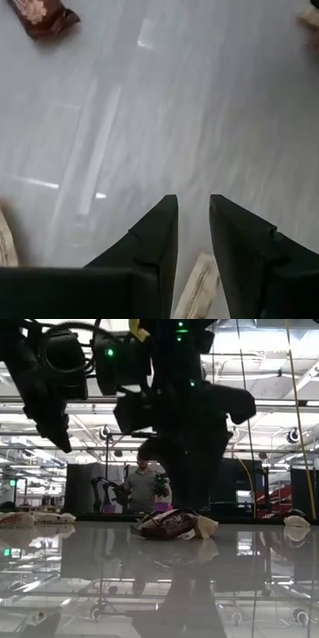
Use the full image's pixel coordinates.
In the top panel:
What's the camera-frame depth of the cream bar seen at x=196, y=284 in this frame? Approx. 8.0 inches
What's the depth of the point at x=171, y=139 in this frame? Approx. 9.4 inches
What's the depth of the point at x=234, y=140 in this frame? Approx. 9.7 inches
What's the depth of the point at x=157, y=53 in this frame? Approx. 9.9 inches
